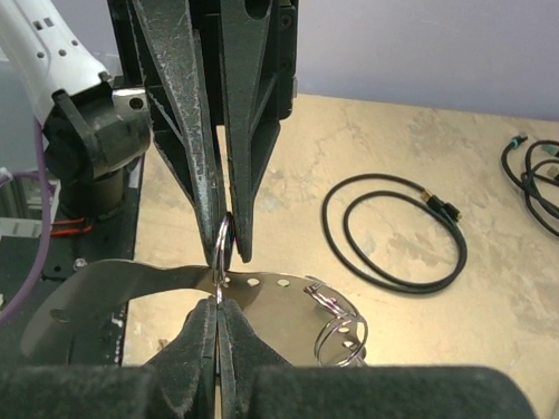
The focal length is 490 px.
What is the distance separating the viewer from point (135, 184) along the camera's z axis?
0.536 meters

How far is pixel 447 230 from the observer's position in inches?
24.00

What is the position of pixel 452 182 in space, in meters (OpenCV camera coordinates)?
(0.228, -0.036, 0.674)

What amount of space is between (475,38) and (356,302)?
470mm

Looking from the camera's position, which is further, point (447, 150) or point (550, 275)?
point (447, 150)

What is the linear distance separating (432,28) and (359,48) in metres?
0.105

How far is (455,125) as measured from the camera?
771mm

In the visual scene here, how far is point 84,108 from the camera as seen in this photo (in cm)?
39.1

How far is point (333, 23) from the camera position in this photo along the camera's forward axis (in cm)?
69.3

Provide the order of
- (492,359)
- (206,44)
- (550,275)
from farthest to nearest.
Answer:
(550,275) > (492,359) > (206,44)

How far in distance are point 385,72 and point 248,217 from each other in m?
0.673

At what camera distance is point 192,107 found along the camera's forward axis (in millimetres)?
147

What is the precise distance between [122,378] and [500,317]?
0.569 m

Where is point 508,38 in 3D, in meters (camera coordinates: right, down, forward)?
(0.335, -0.254, 0.753)

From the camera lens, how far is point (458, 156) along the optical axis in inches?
28.22

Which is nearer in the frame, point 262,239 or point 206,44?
point 206,44

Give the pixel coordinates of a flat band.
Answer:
(99,291)

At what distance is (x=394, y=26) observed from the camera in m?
0.712

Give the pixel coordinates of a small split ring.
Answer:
(224, 239)
